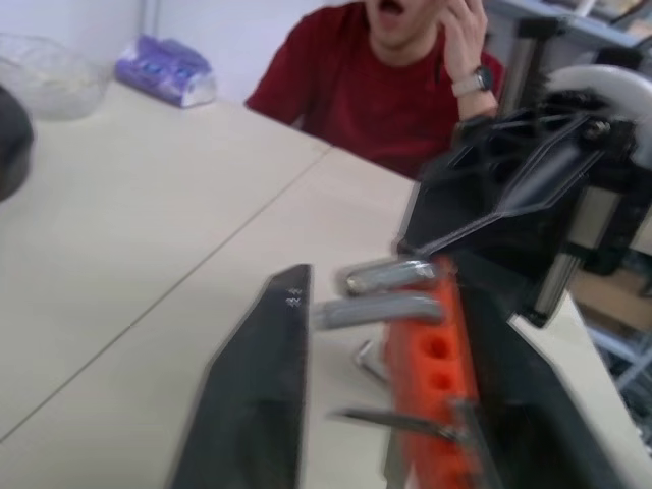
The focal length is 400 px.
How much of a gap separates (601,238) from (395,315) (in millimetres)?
82

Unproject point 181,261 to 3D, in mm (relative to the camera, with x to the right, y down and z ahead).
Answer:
(-113, 9, 313)

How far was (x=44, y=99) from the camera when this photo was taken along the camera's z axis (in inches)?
16.02

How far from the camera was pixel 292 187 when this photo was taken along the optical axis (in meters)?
0.490

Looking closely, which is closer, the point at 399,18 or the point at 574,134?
the point at 574,134

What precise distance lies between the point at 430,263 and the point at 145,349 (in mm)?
213

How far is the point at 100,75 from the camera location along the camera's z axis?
0.467 meters

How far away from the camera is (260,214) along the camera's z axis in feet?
1.350

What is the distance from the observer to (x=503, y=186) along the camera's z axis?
88 millimetres

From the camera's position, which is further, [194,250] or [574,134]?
[194,250]

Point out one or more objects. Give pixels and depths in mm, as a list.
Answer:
- orange block [433,378]: 67 mm

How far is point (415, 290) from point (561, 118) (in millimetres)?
73

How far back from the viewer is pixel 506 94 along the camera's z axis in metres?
0.115

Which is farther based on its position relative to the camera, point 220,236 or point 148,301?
point 220,236

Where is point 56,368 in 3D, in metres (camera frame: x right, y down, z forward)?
(-0.143, 0.063, 0.211)

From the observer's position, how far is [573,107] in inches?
4.59

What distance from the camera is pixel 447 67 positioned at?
0.663 metres

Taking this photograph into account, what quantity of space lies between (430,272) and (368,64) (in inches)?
28.96
